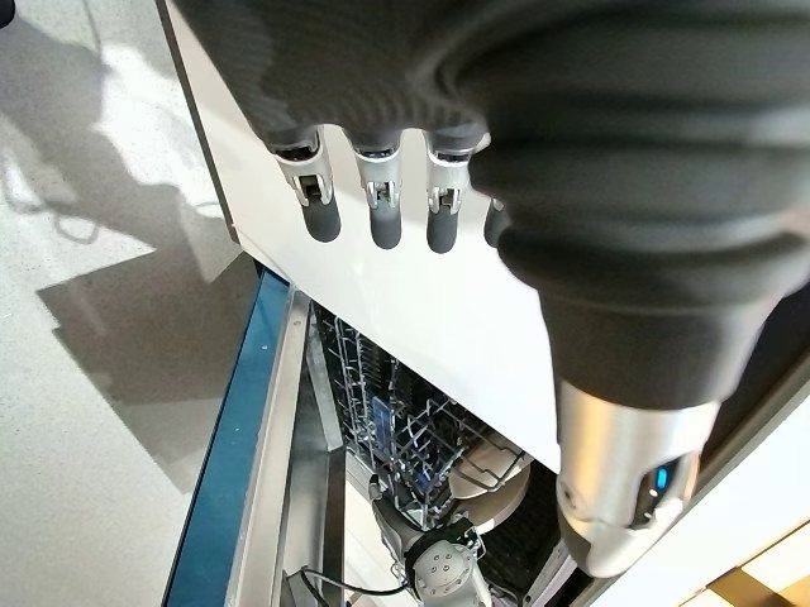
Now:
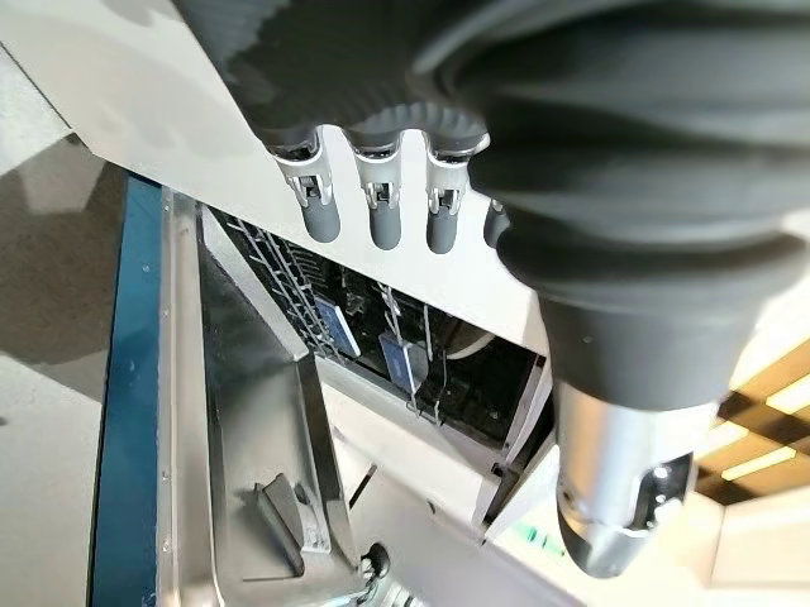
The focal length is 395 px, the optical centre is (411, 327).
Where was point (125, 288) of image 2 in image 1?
[245, 358]
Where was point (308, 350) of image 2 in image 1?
[342, 443]
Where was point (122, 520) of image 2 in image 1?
[196, 565]
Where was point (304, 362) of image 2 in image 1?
[336, 454]
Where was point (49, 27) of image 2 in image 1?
[269, 170]
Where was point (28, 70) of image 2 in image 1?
[228, 185]
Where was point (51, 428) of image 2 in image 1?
[97, 464]
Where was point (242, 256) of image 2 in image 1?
[322, 346]
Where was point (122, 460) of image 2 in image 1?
[209, 508]
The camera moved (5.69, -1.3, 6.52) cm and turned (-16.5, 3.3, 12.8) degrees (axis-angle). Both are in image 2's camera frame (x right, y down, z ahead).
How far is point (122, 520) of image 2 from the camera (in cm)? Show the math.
Match in image 1: (196, 565)
Lens distortion: small
Without the rotation = (196, 565) rotated by (16.5, -3.3, -12.8) degrees = (237, 472)
Shift in x = 237 − 122 = 115 px
Pixels from centre = 237 − 411 = -174 px
Depth = (focal length × move right − pixels from centre × move ahead) / shift = (395 × 5.69 − (-174) × 6.52) / 115 = (2247.55 − (-1134.48)) / 115 = 3382.03 / 115 = 29.4 cm
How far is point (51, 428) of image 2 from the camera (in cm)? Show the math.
Match in image 1: (97, 464)
Lens distortion: small
Without the rotation = (97, 464) rotated by (16.5, -3.3, -12.8) degrees = (111, 414)
Shift in x = 111 − 51 = 60 px
Pixels from centre = 111 − 411 = -300 px
Depth = (focal length × move right − pixels from centre × move ahead) / shift = (395 × 5.69 − (-300) × 6.52) / 60 = (2247.55 − (-1956)) / 60 = 4203.55 / 60 = 70.1 cm
